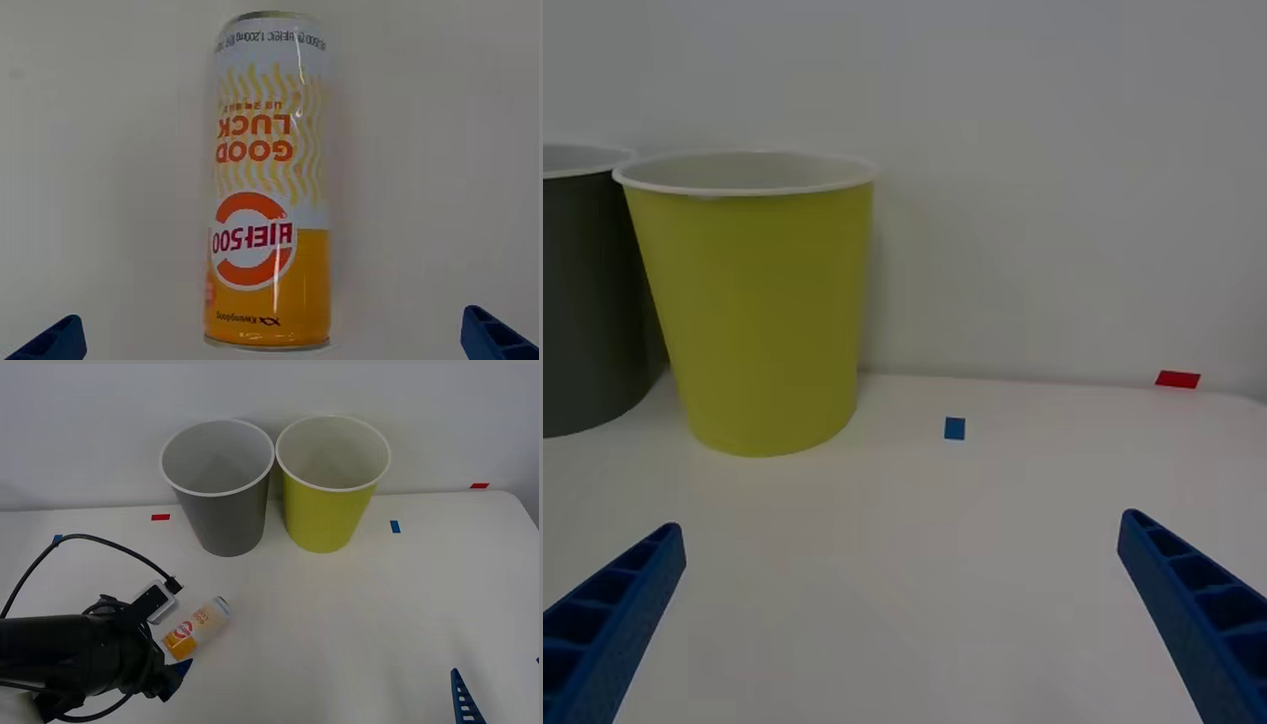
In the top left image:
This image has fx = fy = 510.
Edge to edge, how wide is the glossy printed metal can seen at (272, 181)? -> 4.5 centimetres
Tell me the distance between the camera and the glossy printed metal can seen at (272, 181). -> 19.4 centimetres
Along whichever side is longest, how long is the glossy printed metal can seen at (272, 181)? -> 13.1 centimetres
